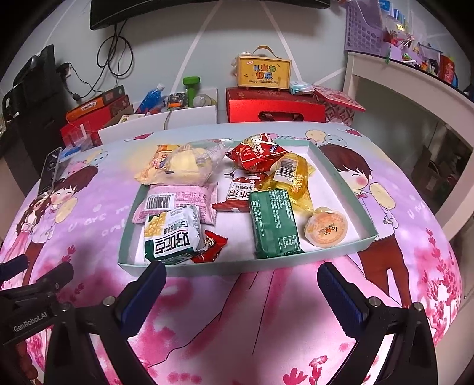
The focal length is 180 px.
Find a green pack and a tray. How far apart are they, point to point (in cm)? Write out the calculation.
Green pack: pixel (273, 225), depth ≈ 17.9 cm
Tray: pixel (207, 267), depth ≈ 16.5 cm
Offset in the image plane ≈ 7.6 cm
Depth offset = 17.9 - 16.5 = 1.4 cm
Straight-line distance = sqrt(offset in the image plane^2 + depth offset^2) = sqrt(7.6^2 + 1.4^2) = 7.7 cm
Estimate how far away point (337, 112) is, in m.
0.58
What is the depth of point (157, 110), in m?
0.57
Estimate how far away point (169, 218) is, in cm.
17.8
